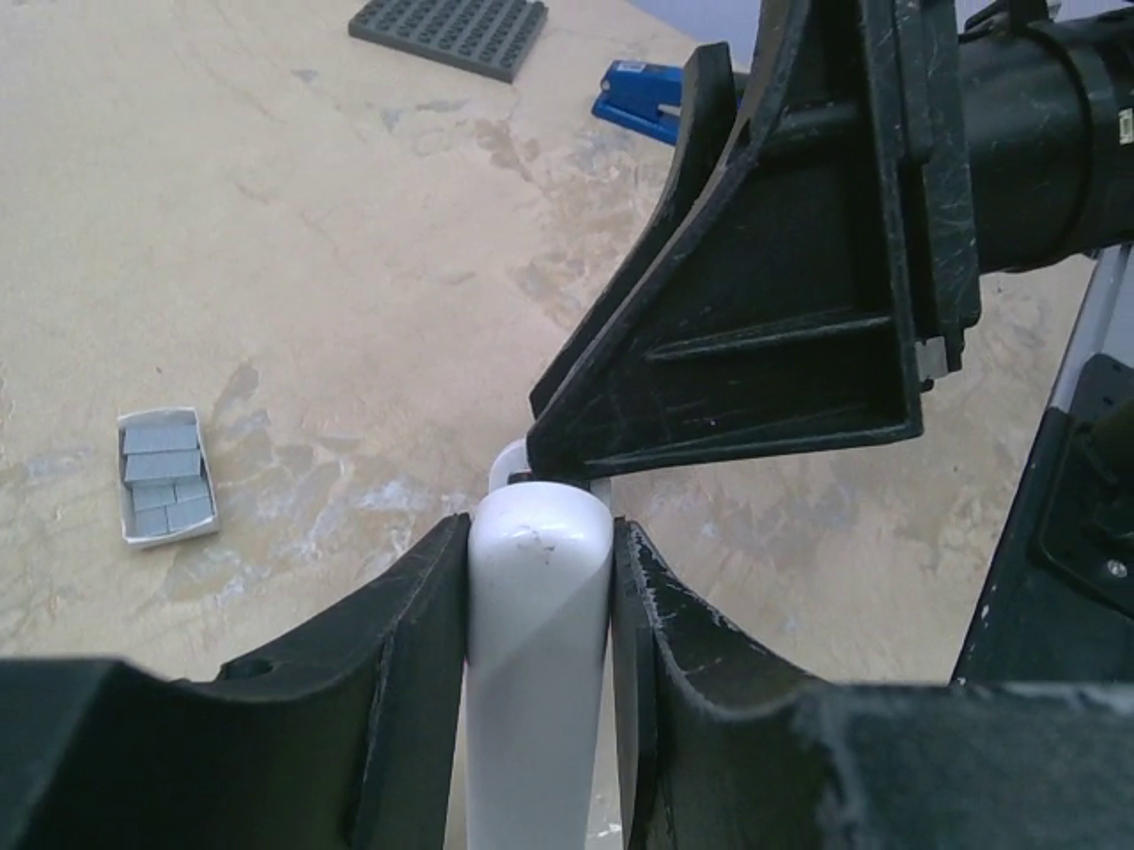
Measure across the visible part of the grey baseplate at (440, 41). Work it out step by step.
Actual span ≈ 12.6 cm
Endpoints: (371, 41), (534, 41)
Apparent span = 534 - 371 = 163 px
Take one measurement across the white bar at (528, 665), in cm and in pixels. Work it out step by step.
Actual span ≈ 2.5 cm
Endpoints: (468, 664), (601, 668)
Apparent span = √((601 - 468)² + (668 - 664)²) = 133 px
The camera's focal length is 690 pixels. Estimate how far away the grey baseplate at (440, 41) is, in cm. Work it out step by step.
Distance = focal length × actual span / apparent span = 690 × 12.6 / 163 = 53.3 cm
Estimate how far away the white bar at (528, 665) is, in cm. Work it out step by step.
Distance = focal length × actual span / apparent span = 690 × 2.5 / 133 = 13.0 cm
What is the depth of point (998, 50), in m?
0.156
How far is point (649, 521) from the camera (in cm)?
31.7
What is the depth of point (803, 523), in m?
0.335
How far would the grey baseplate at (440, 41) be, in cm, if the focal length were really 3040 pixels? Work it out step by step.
Distance = focal length × actual span / apparent span = 3040 × 12.6 / 163 = 235.0 cm
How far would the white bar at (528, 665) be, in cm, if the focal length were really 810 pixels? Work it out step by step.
Distance = focal length × actual span / apparent span = 810 × 2.5 / 133 = 15.2 cm
